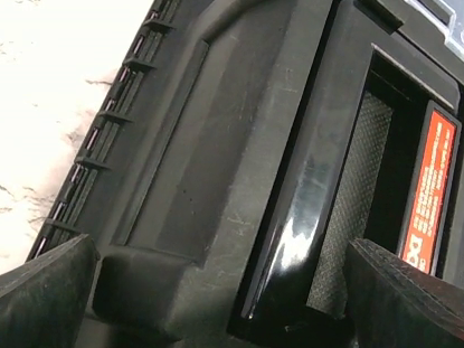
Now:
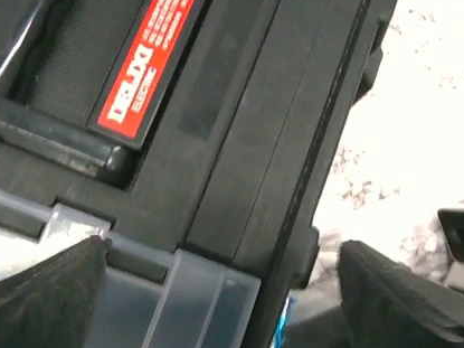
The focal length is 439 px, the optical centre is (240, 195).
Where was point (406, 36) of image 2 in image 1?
hidden
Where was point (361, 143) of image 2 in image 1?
hidden
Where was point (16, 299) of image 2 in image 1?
on the gripper
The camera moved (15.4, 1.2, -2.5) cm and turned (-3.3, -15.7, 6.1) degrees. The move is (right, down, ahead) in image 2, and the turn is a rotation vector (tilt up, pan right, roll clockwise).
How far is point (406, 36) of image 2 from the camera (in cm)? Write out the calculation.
In image 1: hidden, so can't triangulate
Depth by eye: about 43.5 cm
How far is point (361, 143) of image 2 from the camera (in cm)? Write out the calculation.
In image 1: hidden, so can't triangulate
Depth by eye: about 41.2 cm
